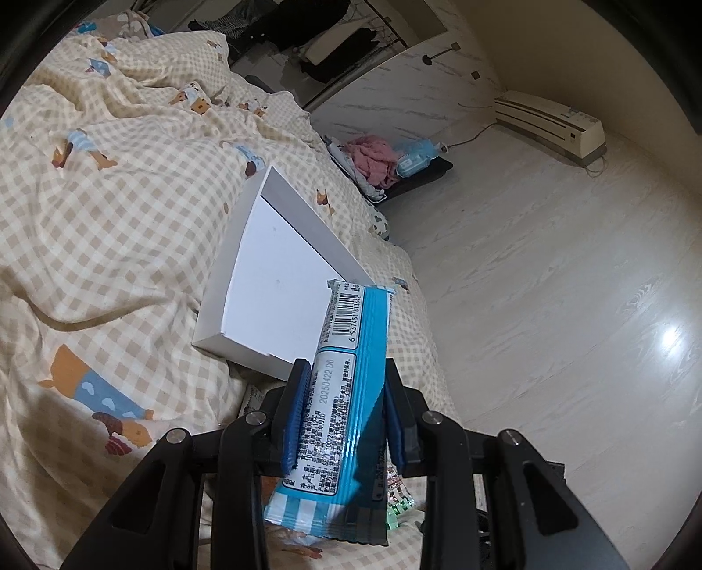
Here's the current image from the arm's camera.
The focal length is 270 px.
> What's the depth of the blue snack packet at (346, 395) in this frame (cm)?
Roughly 9.9cm from the viewpoint.
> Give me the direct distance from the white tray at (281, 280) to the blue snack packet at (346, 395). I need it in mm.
Best guess: 201mm.
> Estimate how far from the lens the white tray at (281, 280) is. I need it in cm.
Around 28.0cm.
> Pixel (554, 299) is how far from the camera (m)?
It's roughly 0.683m from the lens.
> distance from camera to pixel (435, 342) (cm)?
91.4cm.
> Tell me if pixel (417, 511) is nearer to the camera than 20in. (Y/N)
Y
